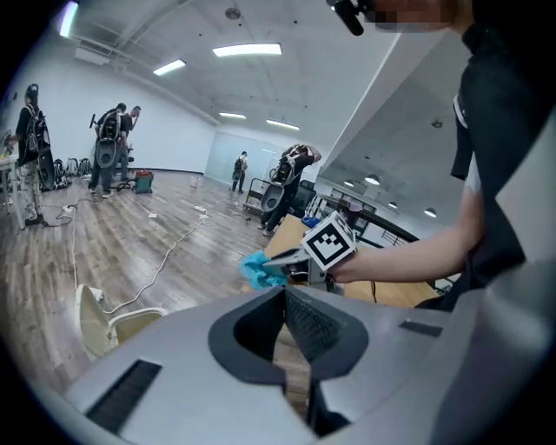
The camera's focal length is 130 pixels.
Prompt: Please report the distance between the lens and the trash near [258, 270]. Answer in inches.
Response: 10.3 in from the camera.

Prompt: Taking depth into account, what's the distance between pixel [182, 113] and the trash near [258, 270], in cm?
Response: roughly 615.9 cm

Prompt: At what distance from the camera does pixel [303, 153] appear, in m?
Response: That's 1.811 m.

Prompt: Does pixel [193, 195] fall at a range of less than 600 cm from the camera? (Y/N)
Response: Y.

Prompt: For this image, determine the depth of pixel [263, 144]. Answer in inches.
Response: Roughly 195.0 in from the viewpoint.

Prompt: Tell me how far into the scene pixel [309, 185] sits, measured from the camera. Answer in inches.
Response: I'd say 103.7 in.

